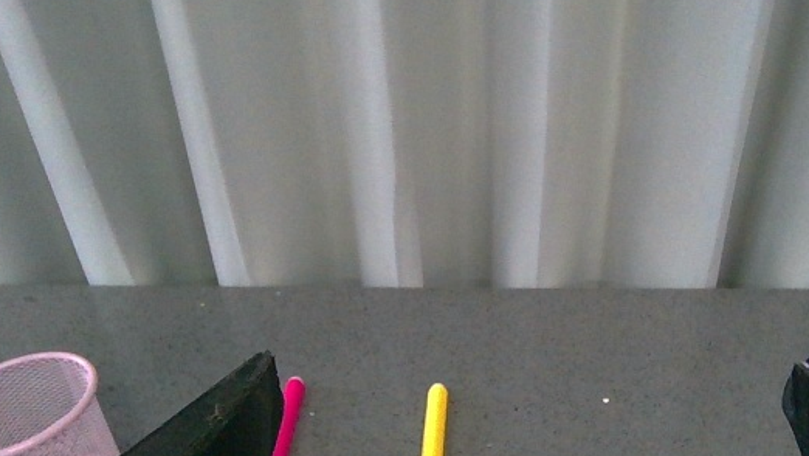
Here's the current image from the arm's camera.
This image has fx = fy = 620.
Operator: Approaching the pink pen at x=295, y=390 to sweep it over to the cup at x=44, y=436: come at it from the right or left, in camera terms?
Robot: right
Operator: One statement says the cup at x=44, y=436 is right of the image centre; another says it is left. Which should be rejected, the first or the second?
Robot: the first
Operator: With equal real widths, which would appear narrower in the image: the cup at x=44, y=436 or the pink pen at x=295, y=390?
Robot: the pink pen
